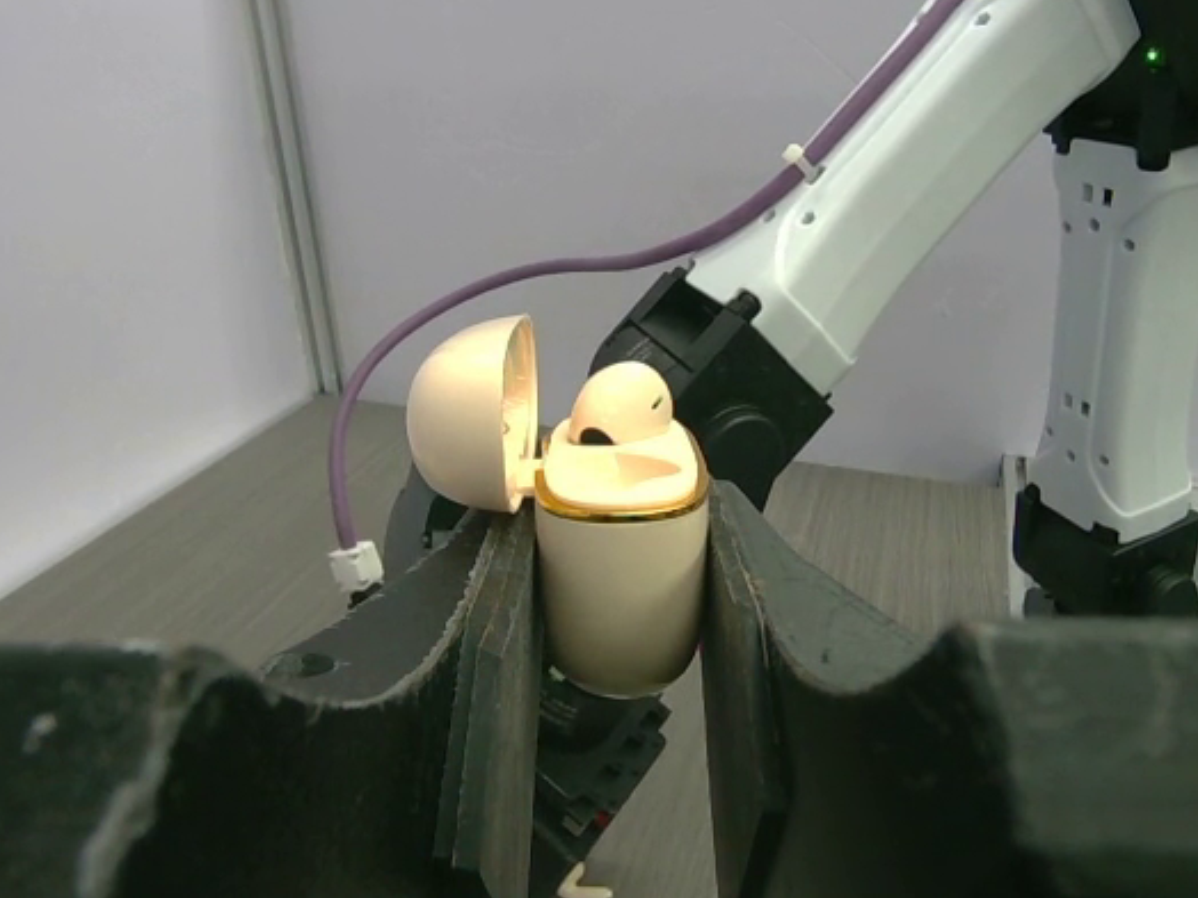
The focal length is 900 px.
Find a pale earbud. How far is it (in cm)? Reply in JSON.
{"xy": [623, 405], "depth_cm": 12.5}
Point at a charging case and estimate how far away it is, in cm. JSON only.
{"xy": [623, 508], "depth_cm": 10.6}
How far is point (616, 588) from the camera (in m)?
0.108
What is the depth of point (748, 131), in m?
0.770
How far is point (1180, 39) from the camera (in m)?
0.317
